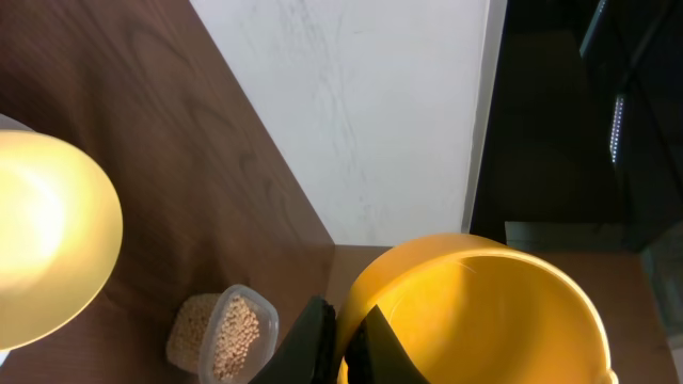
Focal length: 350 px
Does the pale yellow bowl at (60, 207) appear on the left or right relative to the tool tip?
Answer:
Left
Along the approach axis, how far is the pale yellow bowl at (60, 207) ahead of the jaws?
Answer:
137 millimetres
